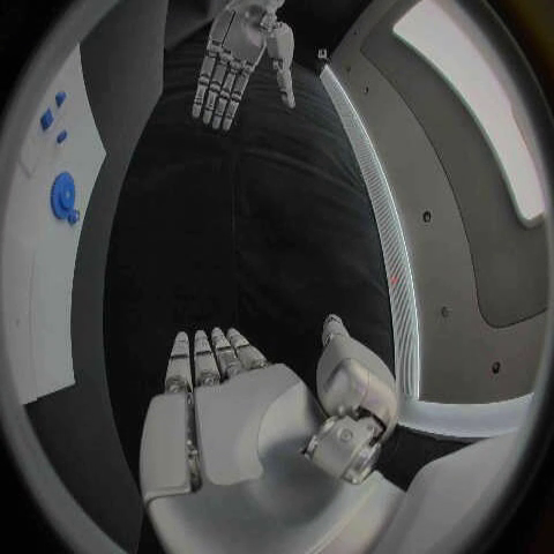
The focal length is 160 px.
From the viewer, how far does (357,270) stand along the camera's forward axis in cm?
87.5

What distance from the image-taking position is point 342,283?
0.818 metres

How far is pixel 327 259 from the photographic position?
81.9 cm
